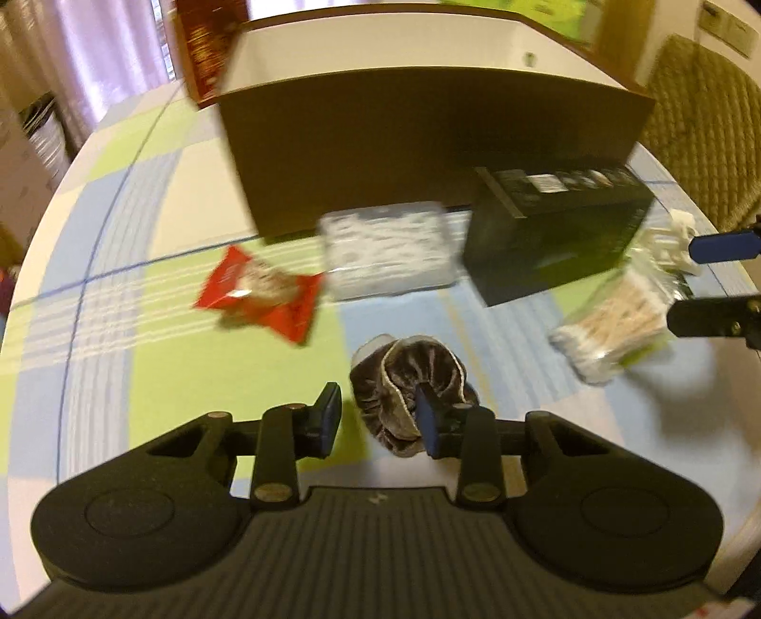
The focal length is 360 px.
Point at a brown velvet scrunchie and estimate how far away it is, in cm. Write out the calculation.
Position in the image: (389, 368)
Edges: (364, 421), (449, 350)
Span in pixels = sqrt((449 - 364)^2 + (421 - 350)^2) = 111 px
Physical span ≈ 4.8 cm
Distance from the camera = focal length * physical span / span in pixels = 360 * 4.8 / 111 = 15.6 cm
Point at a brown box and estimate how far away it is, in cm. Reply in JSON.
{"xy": [334, 123], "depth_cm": 18.3}
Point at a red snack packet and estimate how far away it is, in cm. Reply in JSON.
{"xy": [244, 286], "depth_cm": 19.4}
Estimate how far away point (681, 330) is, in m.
0.117
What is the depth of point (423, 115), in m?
0.189
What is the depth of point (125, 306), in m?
0.219
